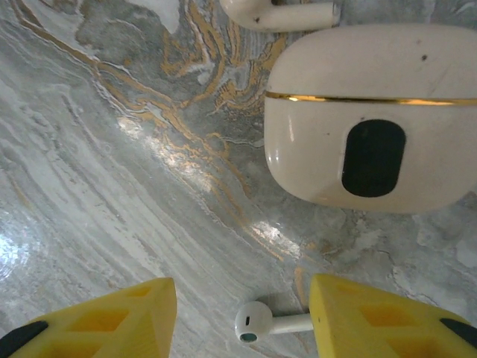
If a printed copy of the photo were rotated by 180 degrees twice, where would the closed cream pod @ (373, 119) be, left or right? right
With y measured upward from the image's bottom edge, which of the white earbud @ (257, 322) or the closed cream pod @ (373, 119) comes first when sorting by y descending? the closed cream pod
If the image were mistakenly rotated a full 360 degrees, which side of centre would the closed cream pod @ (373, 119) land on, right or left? right
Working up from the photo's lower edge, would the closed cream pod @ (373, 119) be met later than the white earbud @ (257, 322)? yes
